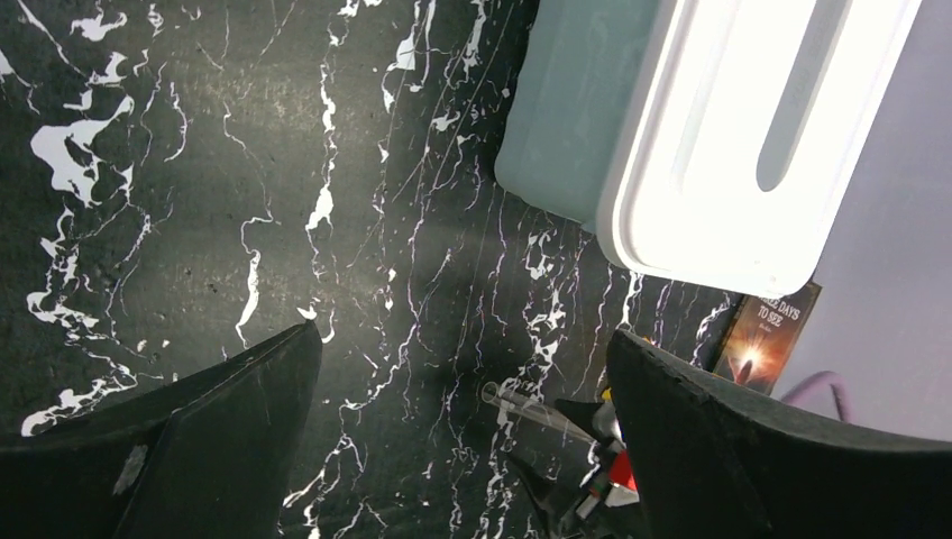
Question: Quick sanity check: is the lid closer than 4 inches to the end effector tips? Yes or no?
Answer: No

